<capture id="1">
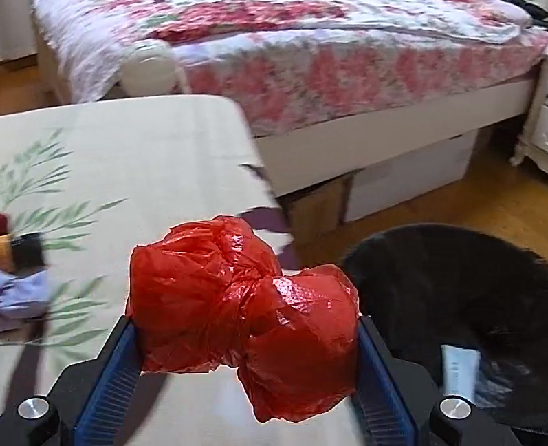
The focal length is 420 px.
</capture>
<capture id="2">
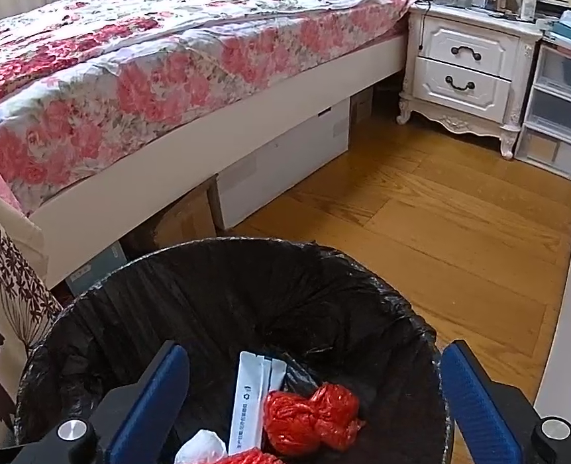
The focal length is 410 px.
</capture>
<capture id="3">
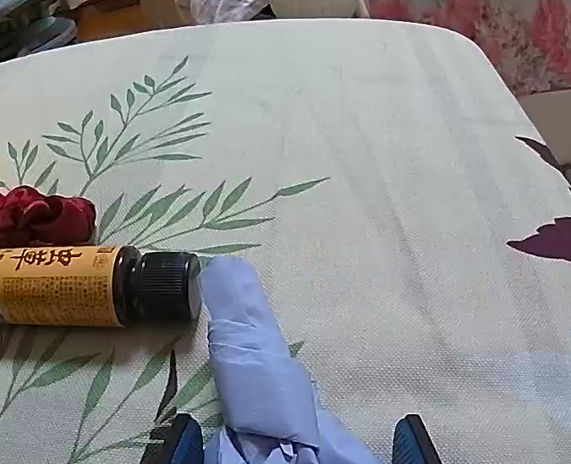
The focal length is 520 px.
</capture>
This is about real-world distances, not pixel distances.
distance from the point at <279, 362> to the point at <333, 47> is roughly 23.5 cm
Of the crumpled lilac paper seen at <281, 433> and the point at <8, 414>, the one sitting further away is the point at <8, 414>.
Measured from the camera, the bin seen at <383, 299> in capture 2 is 27.0 cm away.
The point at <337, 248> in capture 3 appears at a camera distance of 17.2 cm.
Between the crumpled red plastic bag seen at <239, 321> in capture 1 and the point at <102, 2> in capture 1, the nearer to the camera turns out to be the crumpled red plastic bag seen at <239, 321> in capture 1.
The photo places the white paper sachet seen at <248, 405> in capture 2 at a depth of 31.0 cm.
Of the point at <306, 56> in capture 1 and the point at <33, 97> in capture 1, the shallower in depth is the point at <306, 56> in capture 1.
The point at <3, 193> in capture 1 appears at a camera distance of 29.0 cm.
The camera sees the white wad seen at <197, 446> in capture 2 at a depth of 28.2 cm.
